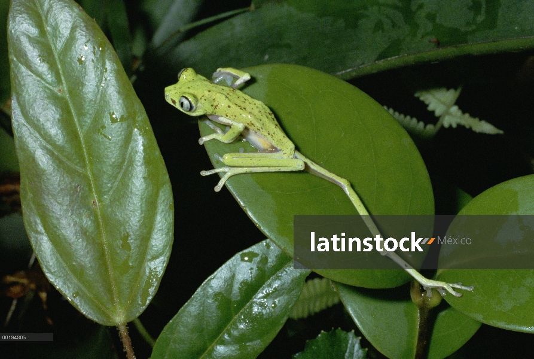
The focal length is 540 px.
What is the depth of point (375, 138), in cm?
13.8
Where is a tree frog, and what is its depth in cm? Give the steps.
Location: (263, 139)
Opposite edges: (179, 77), (459, 295)
Size in the image = sqrt((459 - 179)^2 + (295 - 77)^2) = 355 px
Physical size ≈ 10.0 cm
Depth = focal length * physical size / size in the image = 540 * 10.0 / 355 = 15.2 cm
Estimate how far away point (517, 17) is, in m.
0.16
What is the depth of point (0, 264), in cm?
18.6
